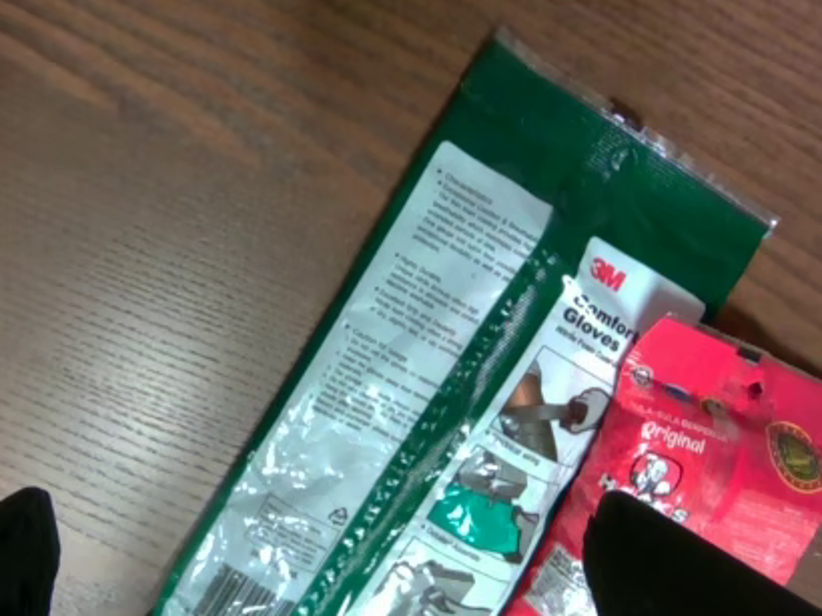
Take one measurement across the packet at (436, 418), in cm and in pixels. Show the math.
Real size ≈ 11.9 cm
Endpoints: (311, 341), (557, 493)
Size in the image = √((557 - 311)² + (493 - 341)²) = 289 px
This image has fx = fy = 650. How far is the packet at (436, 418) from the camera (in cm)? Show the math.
Depth = focal length × real size / size in the image = 650 × 11.9 / 289 = 26.8 cm
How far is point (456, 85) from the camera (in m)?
0.247
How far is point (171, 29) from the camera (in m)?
0.240
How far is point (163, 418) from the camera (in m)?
0.272
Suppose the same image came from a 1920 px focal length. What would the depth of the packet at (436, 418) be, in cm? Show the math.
Depth = focal length × real size / size in the image = 1920 × 11.9 / 289 = 79.1 cm
